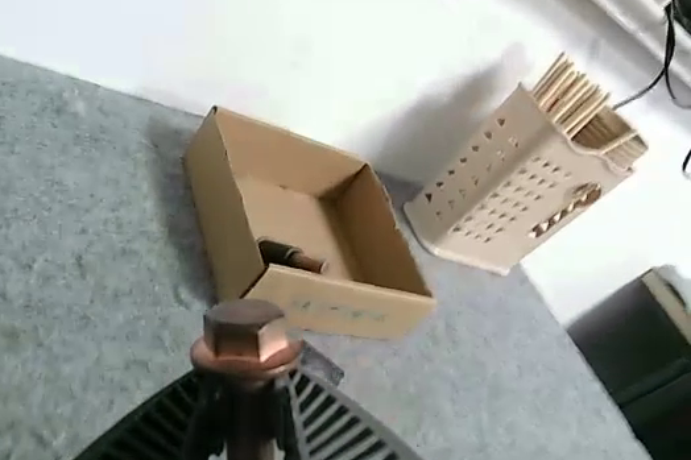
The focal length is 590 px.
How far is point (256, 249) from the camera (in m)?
0.352
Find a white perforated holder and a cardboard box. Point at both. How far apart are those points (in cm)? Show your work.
White perforated holder: pixel (507, 185), depth ≈ 52.9 cm
Cardboard box: pixel (231, 185), depth ≈ 38.7 cm
Difference in the image plane ≈ 23.6 cm
Depth difference = 52.9 − 38.7 = 14.2 cm
Total distance = √(difference in the image plane² + depth difference²) = √(23.6² + 14.2²) = 27.5 cm
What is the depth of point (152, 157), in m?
0.437
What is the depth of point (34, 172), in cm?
36.2
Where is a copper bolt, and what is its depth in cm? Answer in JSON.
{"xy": [245, 348], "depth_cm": 11.7}
